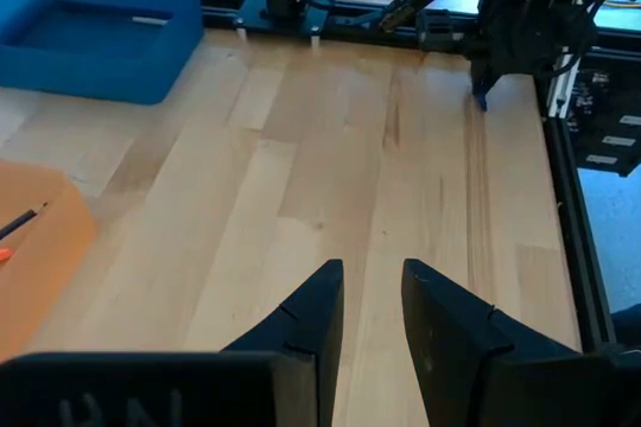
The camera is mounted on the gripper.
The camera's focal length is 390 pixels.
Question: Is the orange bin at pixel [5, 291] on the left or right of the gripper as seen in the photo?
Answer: left

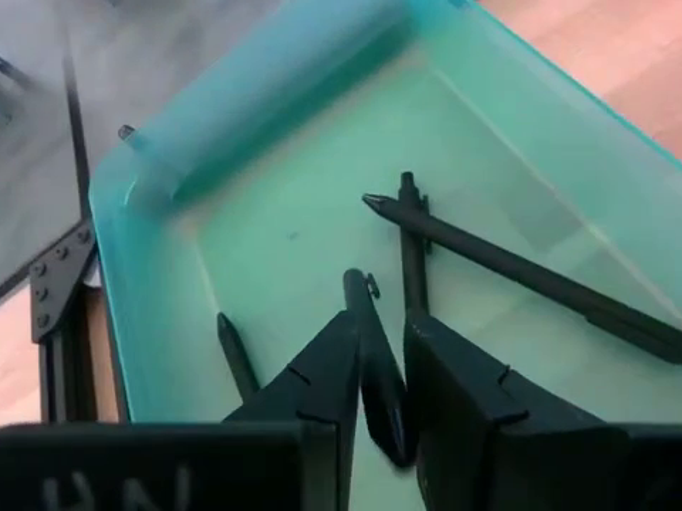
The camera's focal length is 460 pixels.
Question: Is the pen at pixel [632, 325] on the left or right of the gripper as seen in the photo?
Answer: right

